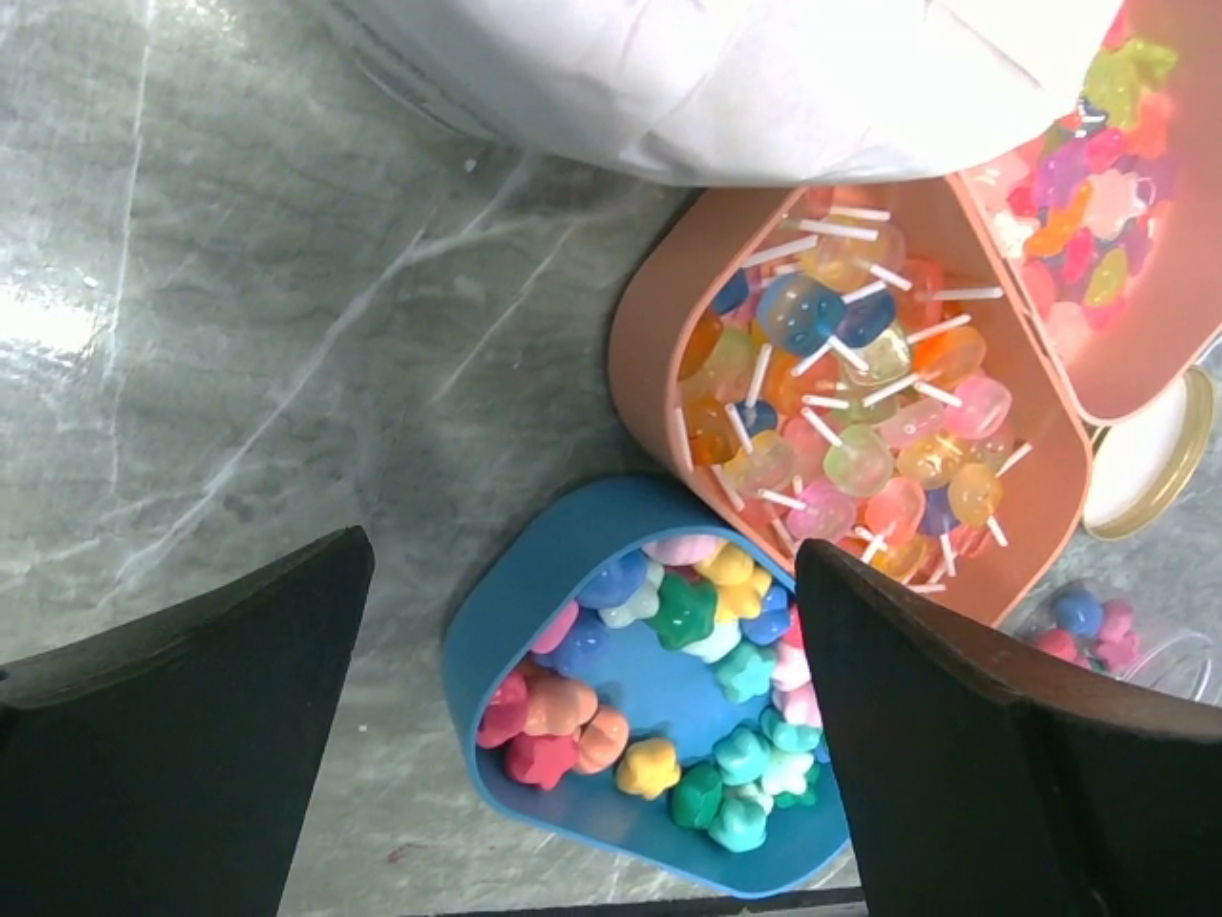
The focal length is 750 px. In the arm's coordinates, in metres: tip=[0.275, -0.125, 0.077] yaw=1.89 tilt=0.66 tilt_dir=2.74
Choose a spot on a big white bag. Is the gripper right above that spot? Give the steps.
Big white bag: pixel (663, 90)
Going straight down, the gripper lands at: (476, 439)
Offset right in the picture ≈ -0.010 m (measured in the arm's xy plane; from this camera angle, the point appears right of the landing spot)
Offset up in the picture ≈ 0.080 m
Picture right, in the arm's axes = (cos(yaw), sin(yaw)) = (cos(1.89), sin(1.89)) = (-0.314, 0.949)
Picture up, in the arm's axes = (-sin(yaw), cos(yaw)) = (-0.949, -0.314)
Move = offset right * picture right + offset up * picture up = -0.010 * (-0.314, 0.949) + 0.080 * (-0.949, -0.314) = (-0.073, -0.035) m
Target = tip + move = (0.275, -0.125) + (-0.073, -0.035) = (0.202, -0.160) m
Length of the move = sqrt((-0.073)^2 + (-0.035)^2) = 0.081 m
Lined up (within 0.02 m)? 0.081 >= 0.02, so no
